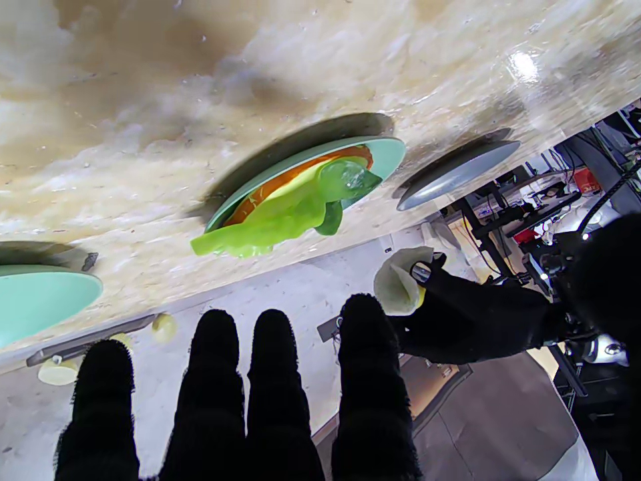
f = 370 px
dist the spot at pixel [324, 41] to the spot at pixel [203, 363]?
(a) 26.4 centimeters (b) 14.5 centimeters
b
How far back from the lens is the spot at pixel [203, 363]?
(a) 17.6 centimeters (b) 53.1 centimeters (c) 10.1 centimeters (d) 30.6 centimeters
c
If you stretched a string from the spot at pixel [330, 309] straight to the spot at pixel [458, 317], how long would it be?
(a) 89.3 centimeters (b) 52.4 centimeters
b
